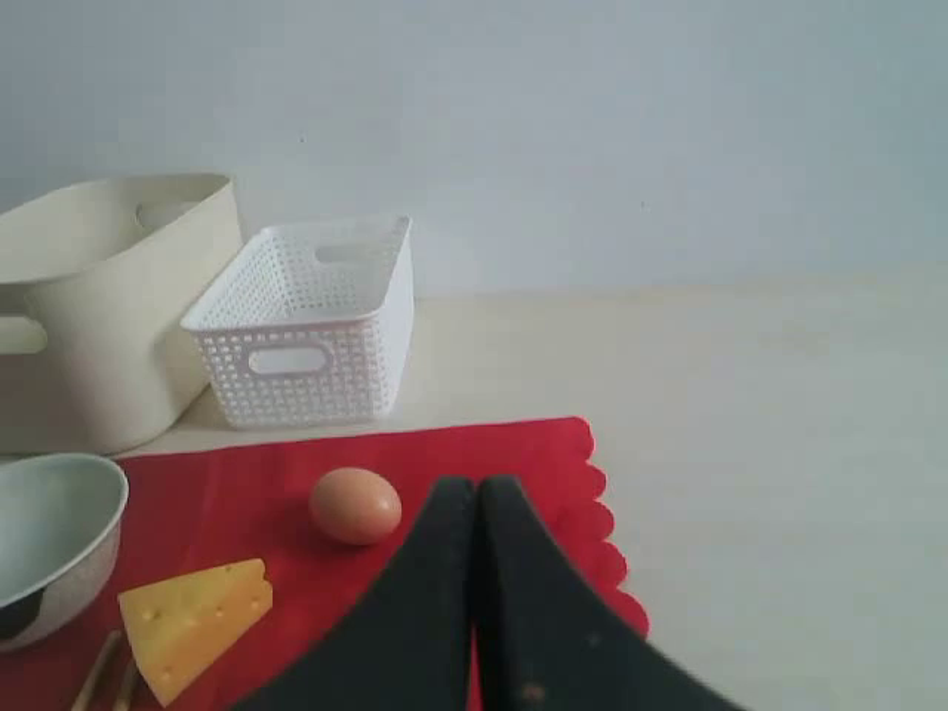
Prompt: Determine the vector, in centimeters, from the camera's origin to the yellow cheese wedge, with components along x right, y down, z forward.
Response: (-13.7, 14.0, 35.1)

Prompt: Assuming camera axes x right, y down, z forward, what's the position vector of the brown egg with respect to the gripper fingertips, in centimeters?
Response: (-6.7, 6.6, 28.9)

